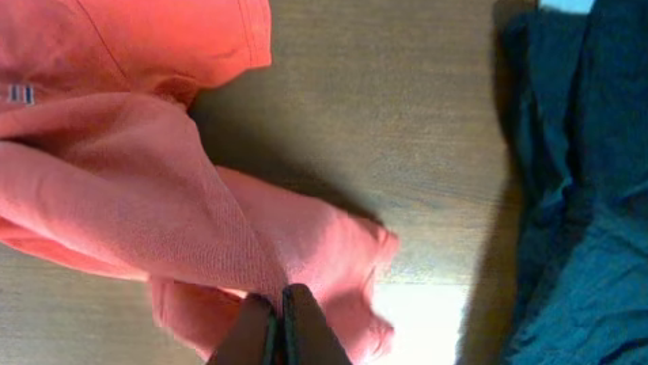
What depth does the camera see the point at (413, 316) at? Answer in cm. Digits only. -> 44.8
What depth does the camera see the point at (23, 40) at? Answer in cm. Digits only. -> 38.0
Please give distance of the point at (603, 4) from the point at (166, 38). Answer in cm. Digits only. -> 42.7
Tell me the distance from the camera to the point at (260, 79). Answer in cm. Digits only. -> 42.2
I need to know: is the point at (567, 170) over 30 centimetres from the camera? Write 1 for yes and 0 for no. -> 1
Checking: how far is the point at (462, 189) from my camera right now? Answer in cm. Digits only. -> 45.4
